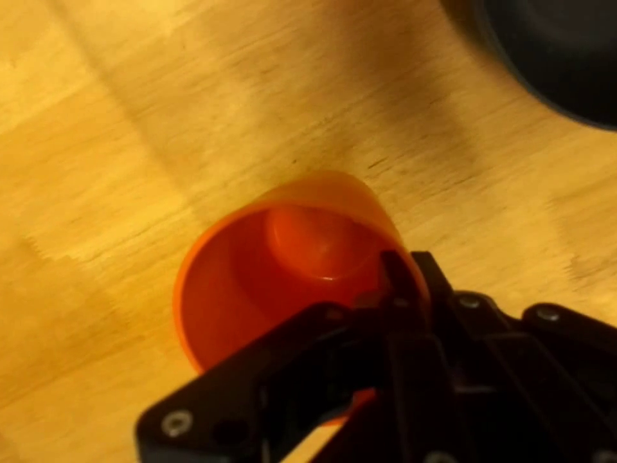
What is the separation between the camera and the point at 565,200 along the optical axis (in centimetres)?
28.1

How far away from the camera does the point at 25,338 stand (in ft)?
1.094

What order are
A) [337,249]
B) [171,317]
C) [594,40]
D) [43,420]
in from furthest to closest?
[43,420], [171,317], [594,40], [337,249]

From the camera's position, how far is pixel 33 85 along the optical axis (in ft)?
0.874

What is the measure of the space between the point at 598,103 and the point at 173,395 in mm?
222

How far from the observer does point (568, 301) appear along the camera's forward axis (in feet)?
1.013

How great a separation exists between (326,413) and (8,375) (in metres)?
0.322

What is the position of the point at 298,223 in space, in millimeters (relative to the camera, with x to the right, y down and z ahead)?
(-5, -4, 221)

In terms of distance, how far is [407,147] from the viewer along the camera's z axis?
0.272 meters

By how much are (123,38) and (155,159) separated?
0.218 feet

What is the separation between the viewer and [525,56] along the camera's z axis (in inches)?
8.99

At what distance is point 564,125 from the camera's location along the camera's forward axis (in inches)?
10.39

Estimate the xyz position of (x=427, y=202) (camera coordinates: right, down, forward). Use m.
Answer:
(0.072, -0.017, 0.285)

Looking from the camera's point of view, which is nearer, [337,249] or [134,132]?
[337,249]

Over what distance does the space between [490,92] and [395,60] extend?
0.056 meters

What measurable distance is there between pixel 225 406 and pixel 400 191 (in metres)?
0.214

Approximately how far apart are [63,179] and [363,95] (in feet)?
0.605

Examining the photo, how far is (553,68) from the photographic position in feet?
0.770

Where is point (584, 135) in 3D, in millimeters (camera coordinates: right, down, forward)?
(158, -55, 266)

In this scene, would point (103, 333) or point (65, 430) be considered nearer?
point (103, 333)

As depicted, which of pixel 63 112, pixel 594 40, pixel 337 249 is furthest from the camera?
pixel 63 112

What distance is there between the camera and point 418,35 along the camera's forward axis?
249 millimetres

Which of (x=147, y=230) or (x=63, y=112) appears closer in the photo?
(x=63, y=112)
